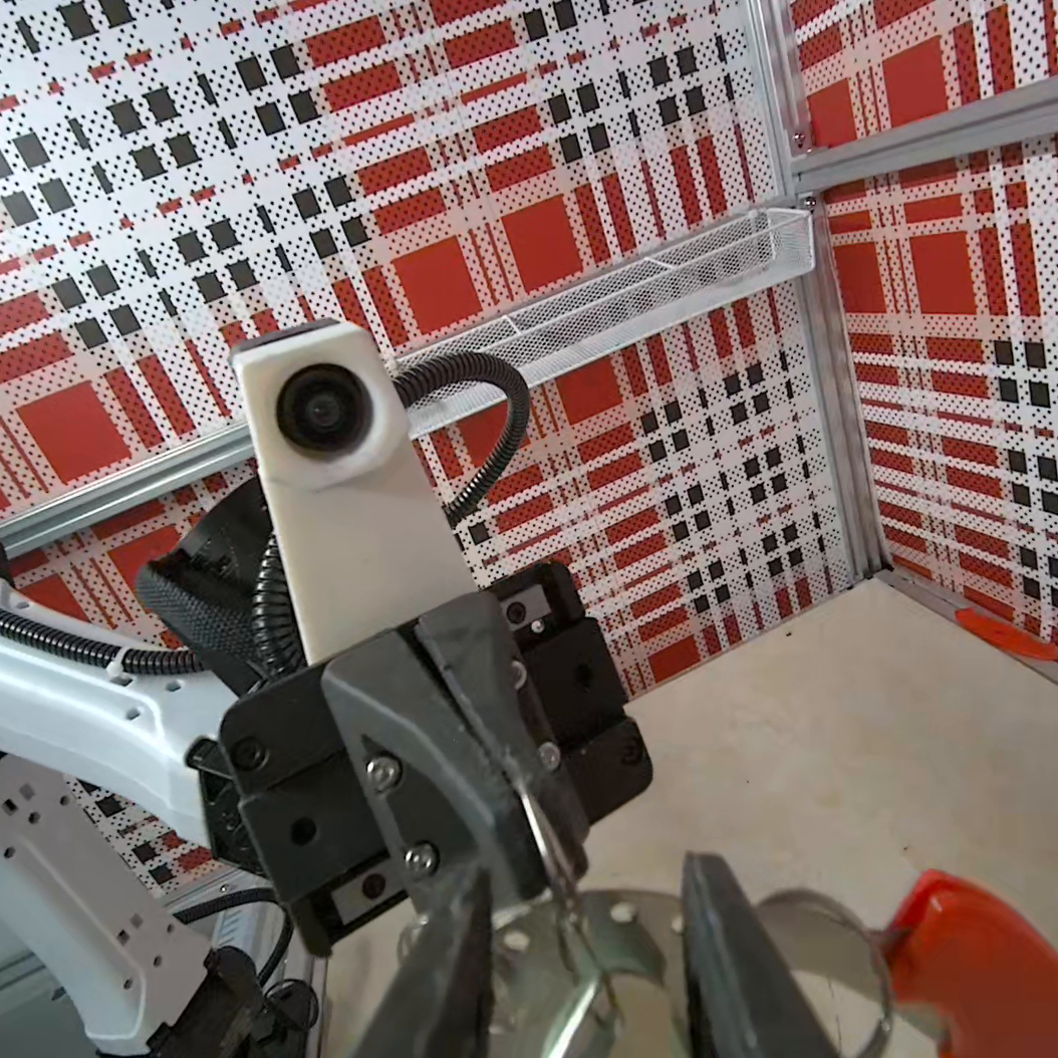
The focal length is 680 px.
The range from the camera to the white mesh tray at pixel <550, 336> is sixty-nine centimetres.
